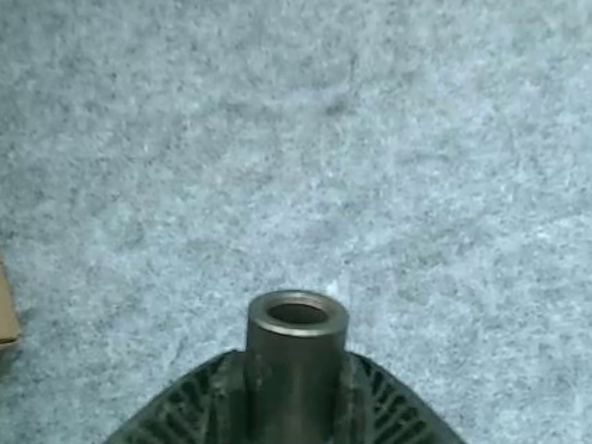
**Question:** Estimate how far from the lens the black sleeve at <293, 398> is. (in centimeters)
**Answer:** 11.0

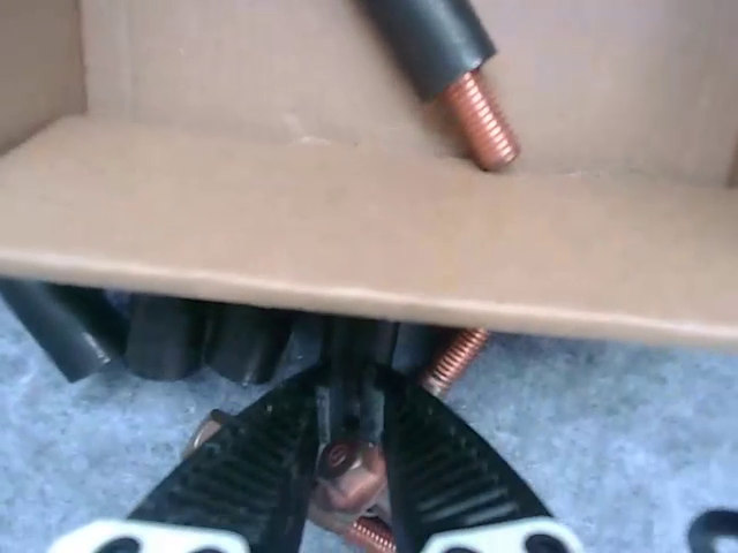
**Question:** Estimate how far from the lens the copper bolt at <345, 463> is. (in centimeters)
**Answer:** 11.4

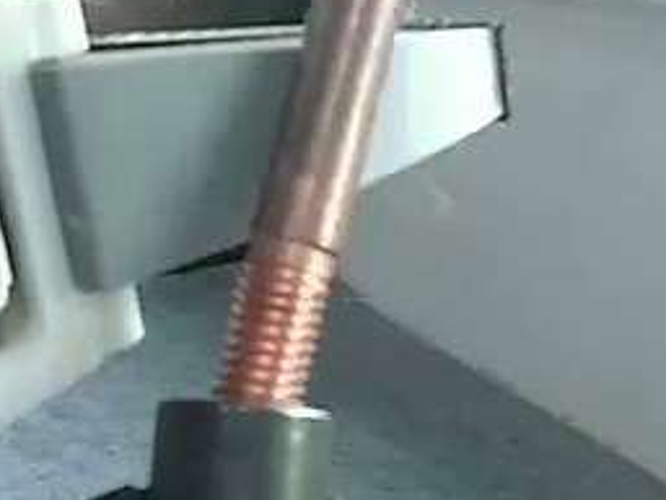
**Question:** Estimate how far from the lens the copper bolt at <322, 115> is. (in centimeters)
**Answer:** 12.8

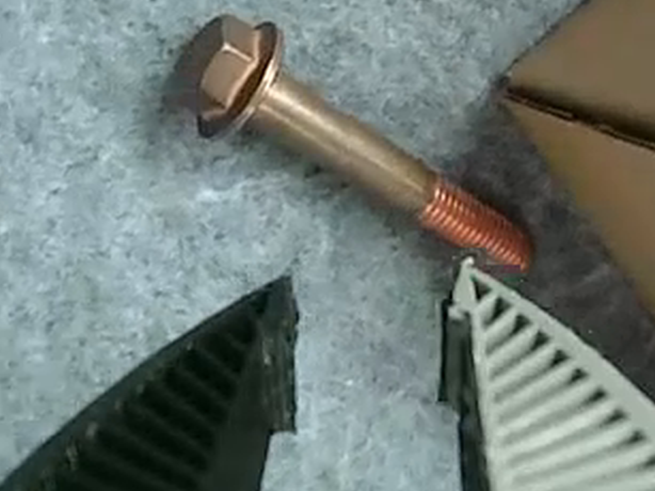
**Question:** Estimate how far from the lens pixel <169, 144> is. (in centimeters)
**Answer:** 15.7

